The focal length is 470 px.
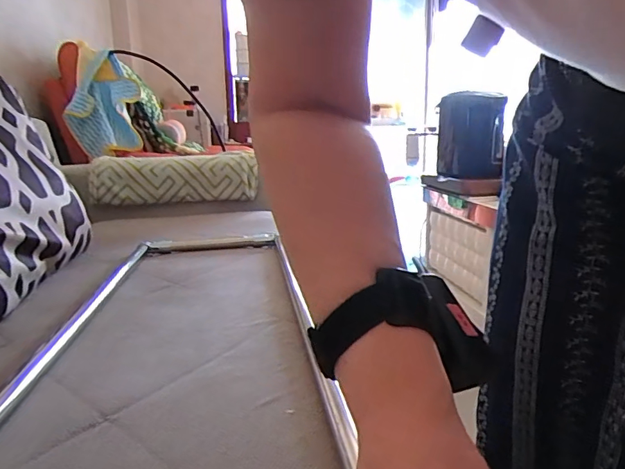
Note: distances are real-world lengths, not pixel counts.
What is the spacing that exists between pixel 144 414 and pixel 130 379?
0.078m

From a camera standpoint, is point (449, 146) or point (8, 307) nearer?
point (8, 307)

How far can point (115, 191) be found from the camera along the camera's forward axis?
1354mm

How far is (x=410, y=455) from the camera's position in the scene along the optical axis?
8.06 inches

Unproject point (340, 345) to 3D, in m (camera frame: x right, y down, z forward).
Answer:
(0.015, 0.059, 0.249)

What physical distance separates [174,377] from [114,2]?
1.848 meters

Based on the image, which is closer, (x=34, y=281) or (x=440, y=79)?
(x=34, y=281)

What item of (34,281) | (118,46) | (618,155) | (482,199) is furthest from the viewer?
(118,46)

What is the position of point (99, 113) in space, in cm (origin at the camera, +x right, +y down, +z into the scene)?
(-68.5, -38.9, 149.5)

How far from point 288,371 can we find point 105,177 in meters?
1.030

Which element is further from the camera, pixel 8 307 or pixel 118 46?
pixel 118 46

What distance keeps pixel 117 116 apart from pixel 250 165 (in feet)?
1.580

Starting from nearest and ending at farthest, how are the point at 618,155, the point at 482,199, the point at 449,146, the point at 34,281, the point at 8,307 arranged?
the point at 618,155 → the point at 8,307 → the point at 34,281 → the point at 482,199 → the point at 449,146

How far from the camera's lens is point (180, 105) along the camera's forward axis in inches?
95.56

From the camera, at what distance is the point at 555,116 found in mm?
437

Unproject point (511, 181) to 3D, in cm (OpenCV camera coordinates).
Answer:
(20.1, -5.3, 46.9)

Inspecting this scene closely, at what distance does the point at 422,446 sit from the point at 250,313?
1.667 ft

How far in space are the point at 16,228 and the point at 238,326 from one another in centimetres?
38.3

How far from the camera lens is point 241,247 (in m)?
1.081

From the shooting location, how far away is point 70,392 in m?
0.481

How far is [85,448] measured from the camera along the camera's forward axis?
39.0 cm

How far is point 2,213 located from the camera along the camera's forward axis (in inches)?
26.85

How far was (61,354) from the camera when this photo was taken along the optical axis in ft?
1.837
